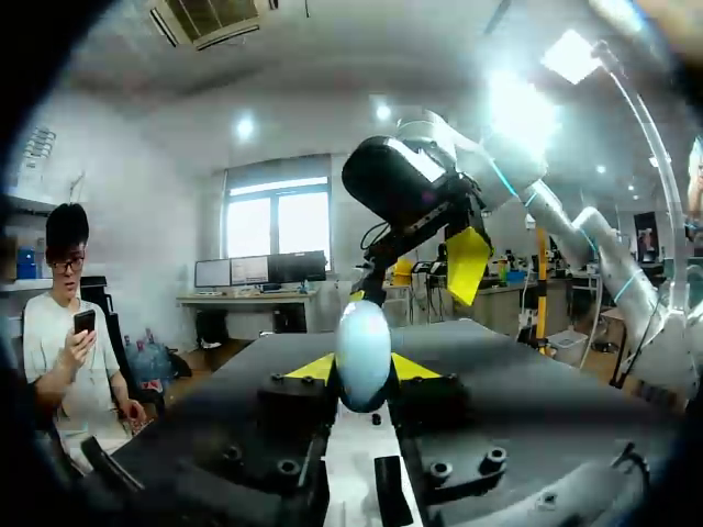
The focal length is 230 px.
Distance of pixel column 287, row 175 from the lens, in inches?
Around 108.7 inches.
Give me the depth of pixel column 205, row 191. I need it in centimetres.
Around 257.1 centimetres.
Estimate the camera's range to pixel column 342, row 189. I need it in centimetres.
Around 281.4 centimetres.
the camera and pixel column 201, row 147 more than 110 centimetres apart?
Yes.
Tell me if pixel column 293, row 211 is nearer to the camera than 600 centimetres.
Yes.
